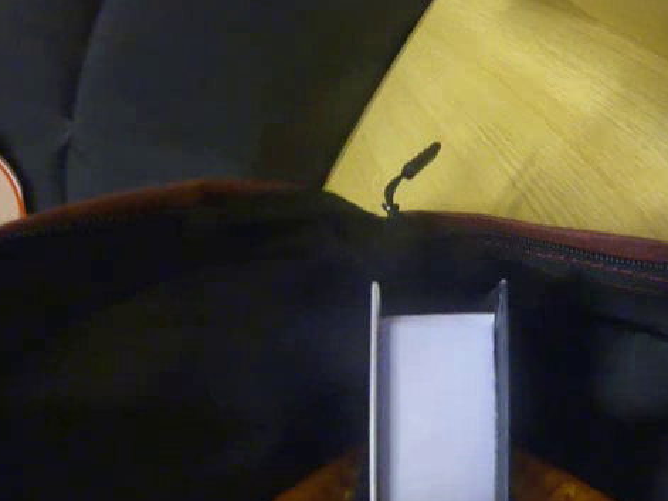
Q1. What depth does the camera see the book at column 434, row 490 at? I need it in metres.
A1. 0.102 m.

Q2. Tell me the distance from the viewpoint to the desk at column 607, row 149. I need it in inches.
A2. 8.7 in.

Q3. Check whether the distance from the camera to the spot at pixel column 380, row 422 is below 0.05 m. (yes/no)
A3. No.

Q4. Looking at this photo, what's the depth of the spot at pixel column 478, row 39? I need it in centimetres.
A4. 34.5 cm.

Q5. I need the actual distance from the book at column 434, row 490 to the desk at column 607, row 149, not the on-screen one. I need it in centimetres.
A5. 22.2 cm.

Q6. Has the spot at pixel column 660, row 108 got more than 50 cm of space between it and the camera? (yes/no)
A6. No.

